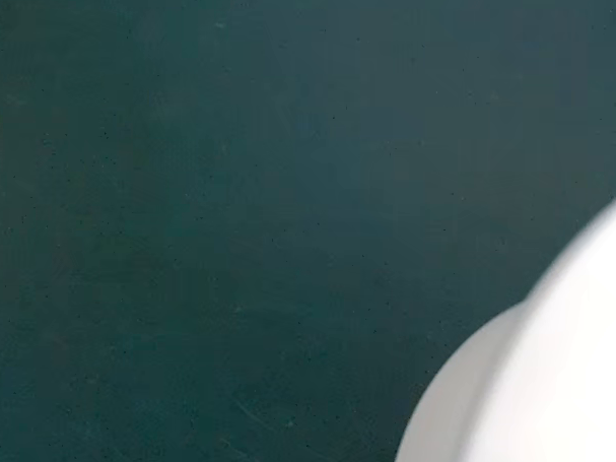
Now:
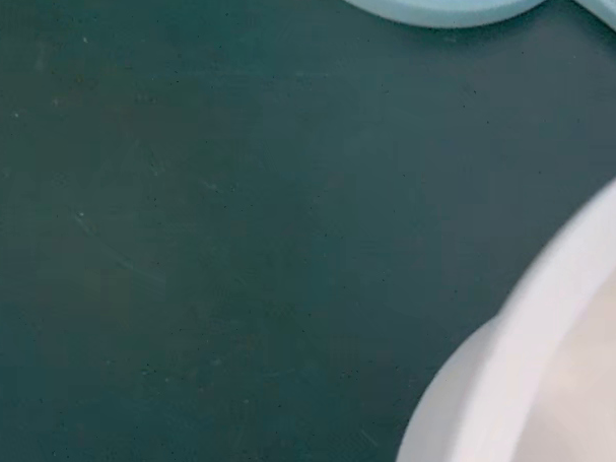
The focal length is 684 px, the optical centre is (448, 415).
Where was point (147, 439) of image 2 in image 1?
out of view
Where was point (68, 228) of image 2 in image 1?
out of view
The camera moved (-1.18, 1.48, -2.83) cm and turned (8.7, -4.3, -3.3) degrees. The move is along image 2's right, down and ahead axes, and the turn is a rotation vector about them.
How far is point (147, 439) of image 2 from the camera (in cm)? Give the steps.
Match in image 1: out of view, so can't triangulate
Depth ≈ 17.3 cm
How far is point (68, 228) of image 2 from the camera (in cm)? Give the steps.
Match in image 1: out of view, so can't triangulate
Depth ≈ 18.0 cm
